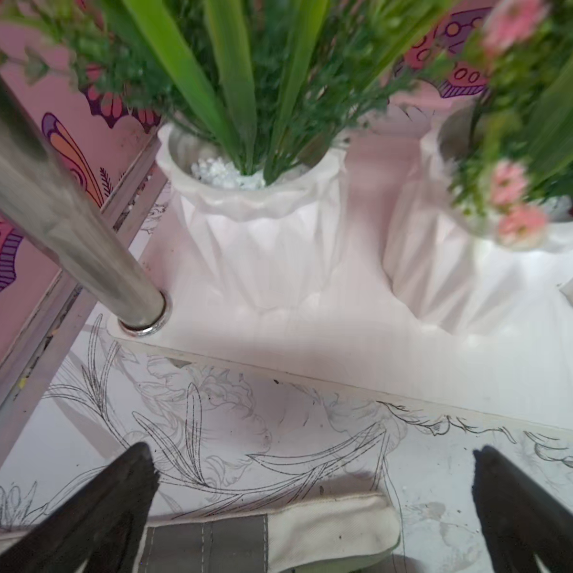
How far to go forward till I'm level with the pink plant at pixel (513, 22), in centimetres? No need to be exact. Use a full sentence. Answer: The axial distance from the jaws to the pink plant at pixel (513, 22) is 3 centimetres.
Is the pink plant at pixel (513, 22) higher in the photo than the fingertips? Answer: Yes.
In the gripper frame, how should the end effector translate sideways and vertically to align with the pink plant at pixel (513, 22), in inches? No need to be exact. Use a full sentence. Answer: The alignment correction needed for the pink plant at pixel (513, 22) in the gripper's frame is 2 inches right and 4 inches up.
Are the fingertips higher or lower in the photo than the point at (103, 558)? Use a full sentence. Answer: The fingertips are higher in the photo.
